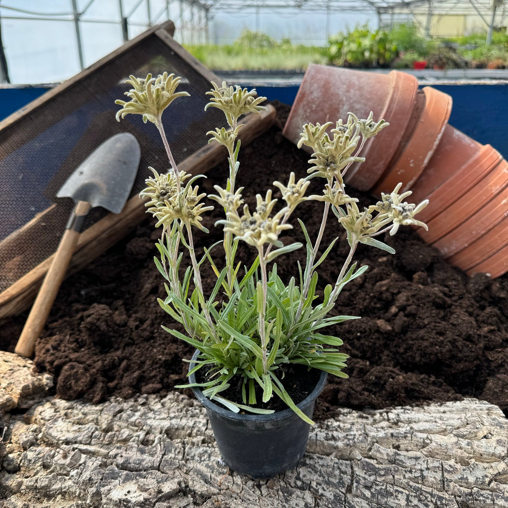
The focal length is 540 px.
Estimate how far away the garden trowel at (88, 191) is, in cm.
64.2
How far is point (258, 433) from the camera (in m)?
0.455
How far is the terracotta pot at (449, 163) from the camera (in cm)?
67.2
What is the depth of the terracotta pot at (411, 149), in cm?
66.2
